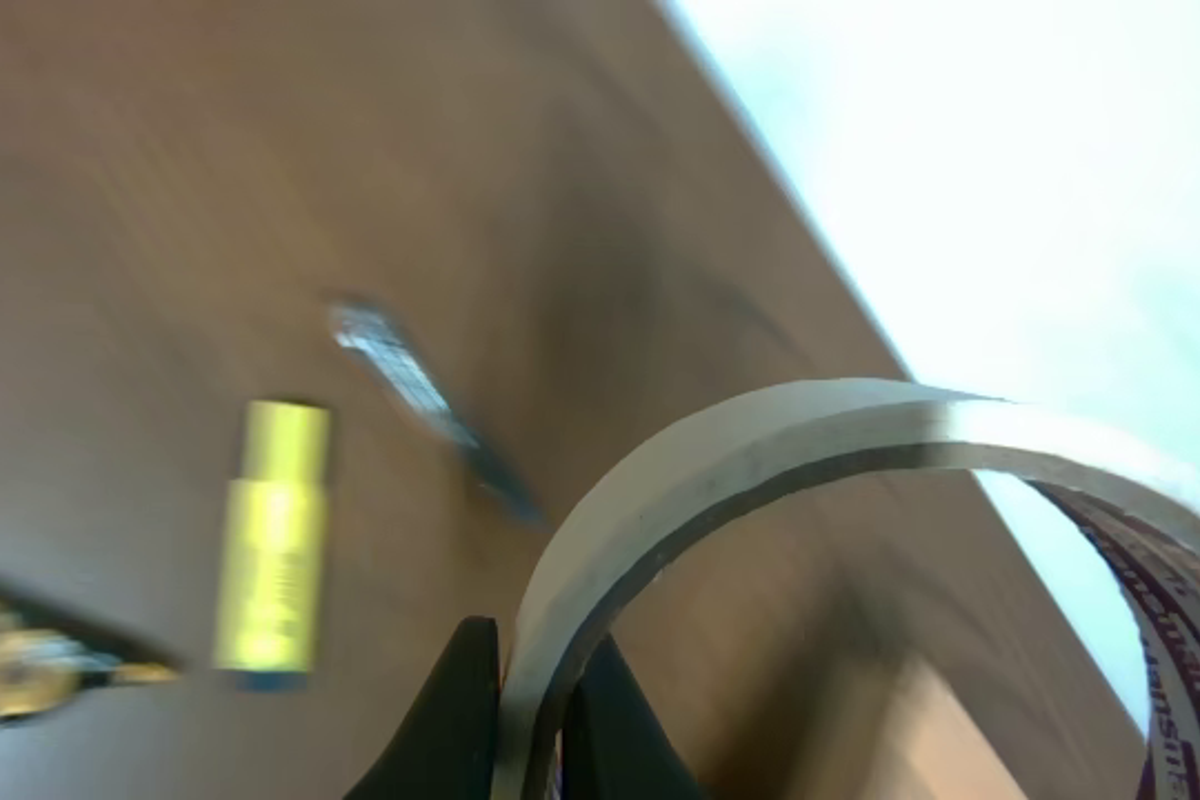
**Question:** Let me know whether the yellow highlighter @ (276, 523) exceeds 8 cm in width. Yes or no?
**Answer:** No.

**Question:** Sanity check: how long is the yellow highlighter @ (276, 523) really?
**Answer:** Approx. 11.8 cm.

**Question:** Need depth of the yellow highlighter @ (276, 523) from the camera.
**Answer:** Approx. 29.6 cm.

